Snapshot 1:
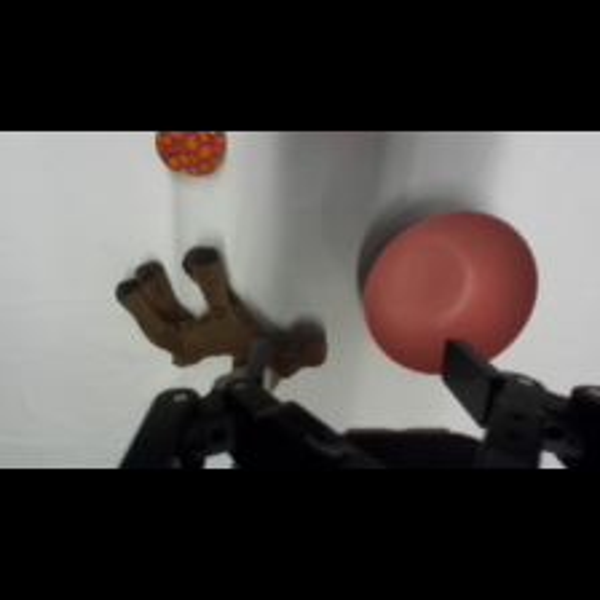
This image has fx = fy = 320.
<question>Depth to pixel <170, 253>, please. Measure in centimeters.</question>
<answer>37.6 centimeters</answer>
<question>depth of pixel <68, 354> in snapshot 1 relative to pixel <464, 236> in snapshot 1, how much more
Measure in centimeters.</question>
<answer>6.6 centimeters</answer>
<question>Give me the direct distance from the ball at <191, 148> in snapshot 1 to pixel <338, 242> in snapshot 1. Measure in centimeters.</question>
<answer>17.9 centimeters</answer>
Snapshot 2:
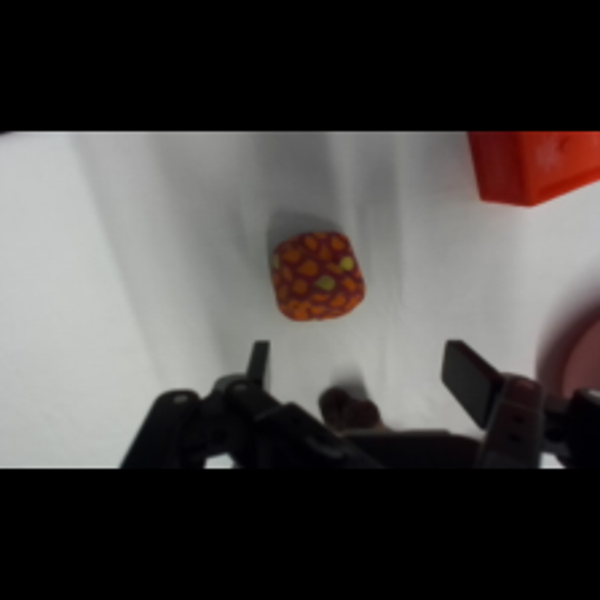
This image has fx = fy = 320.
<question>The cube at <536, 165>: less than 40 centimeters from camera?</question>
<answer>yes</answer>
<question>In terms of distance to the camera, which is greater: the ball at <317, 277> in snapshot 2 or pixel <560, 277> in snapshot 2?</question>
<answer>pixel <560, 277> in snapshot 2</answer>
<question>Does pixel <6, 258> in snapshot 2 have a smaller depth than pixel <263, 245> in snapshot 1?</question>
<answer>yes</answer>
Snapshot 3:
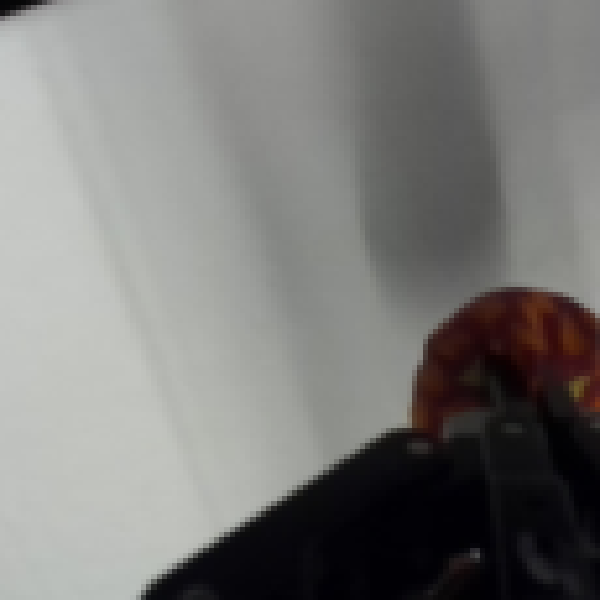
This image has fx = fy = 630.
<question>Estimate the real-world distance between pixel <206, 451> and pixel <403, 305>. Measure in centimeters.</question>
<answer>12.1 centimeters</answer>
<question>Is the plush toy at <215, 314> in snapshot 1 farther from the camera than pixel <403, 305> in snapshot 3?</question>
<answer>yes</answer>
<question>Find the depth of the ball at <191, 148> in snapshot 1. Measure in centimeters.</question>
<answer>30.8 centimeters</answer>
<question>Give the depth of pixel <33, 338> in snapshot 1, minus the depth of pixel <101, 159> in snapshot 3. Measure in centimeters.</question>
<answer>11.9 centimeters</answer>
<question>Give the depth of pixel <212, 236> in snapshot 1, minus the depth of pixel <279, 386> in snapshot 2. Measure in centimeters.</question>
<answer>8.3 centimeters</answer>
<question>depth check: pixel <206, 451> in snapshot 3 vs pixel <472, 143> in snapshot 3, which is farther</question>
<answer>pixel <206, 451> in snapshot 3</answer>
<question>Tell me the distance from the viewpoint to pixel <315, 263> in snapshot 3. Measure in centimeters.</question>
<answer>28.2 centimeters</answer>
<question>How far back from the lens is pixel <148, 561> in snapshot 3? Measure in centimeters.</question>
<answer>33.8 centimeters</answer>
